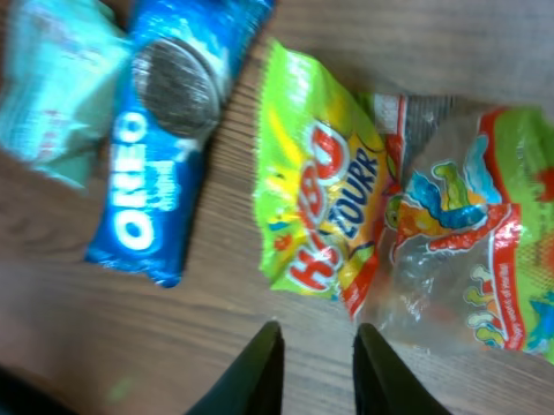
- the glossy blue Oreo snack packet at (193, 35) along-axis offset from the jaw tips: 0.12 meters.
- required lateral move for the glossy blue Oreo snack packet at (193, 35): Left.
- Wrist image vertical direction from the tool axis for the glossy blue Oreo snack packet at (193, 35): Up.
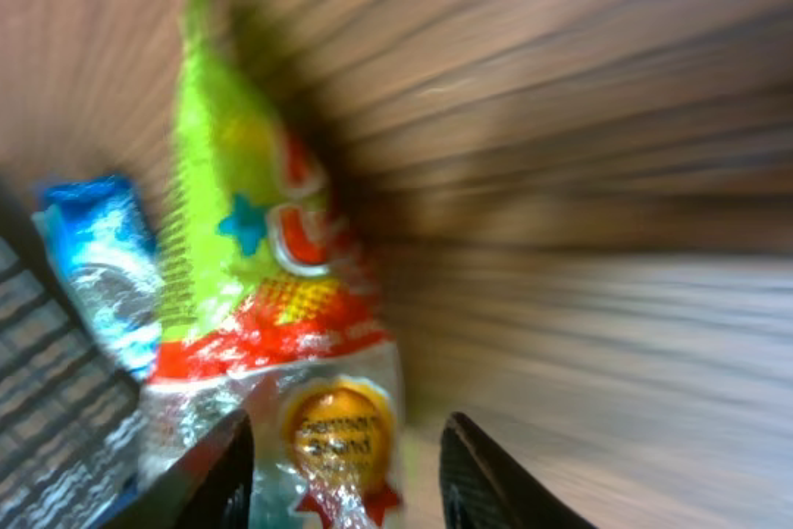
- required lateral move for the packet at (269, 322): Left.
- Wrist image vertical direction from the tool axis for the packet at (269, 322): Up.
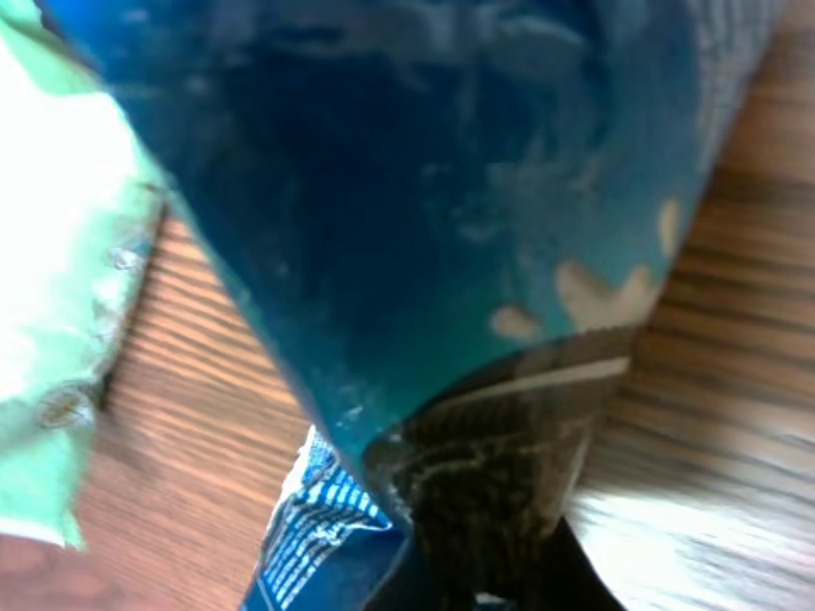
- Wrist image vertical direction from the tool axis for the glossy blue Oreo snack packet: Up.
